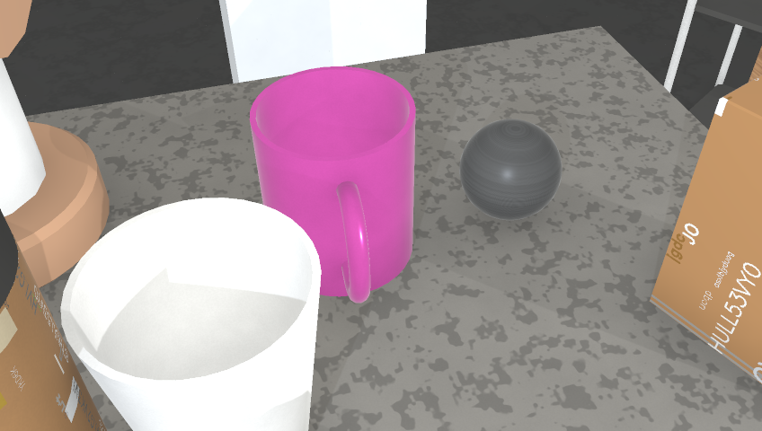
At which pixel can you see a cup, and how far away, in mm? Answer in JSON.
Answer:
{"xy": [199, 317], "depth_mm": 319}

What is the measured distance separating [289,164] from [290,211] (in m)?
0.030

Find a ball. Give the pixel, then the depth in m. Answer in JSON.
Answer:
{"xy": [510, 169], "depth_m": 0.397}

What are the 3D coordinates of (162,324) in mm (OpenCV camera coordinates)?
(-91, 45, 309)

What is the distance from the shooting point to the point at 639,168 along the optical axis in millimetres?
470

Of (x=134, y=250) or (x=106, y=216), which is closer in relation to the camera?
(x=134, y=250)

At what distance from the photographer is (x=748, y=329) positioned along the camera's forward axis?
342 mm

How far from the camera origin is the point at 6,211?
0.391 m

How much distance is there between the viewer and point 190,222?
0.293 meters

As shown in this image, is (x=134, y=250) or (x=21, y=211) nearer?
(x=134, y=250)

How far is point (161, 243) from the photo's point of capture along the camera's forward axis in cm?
29.2

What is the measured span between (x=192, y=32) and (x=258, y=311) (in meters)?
1.754

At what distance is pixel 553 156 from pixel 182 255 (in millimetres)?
209

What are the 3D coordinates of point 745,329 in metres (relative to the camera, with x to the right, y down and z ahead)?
(0.168, 0.052, 0.343)

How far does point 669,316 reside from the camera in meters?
0.381

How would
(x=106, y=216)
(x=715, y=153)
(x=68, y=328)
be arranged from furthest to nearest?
(x=106, y=216), (x=715, y=153), (x=68, y=328)

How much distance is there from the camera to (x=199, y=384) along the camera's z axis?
22.7cm

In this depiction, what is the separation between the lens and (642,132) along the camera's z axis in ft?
1.634

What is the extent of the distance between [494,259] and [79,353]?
238 millimetres
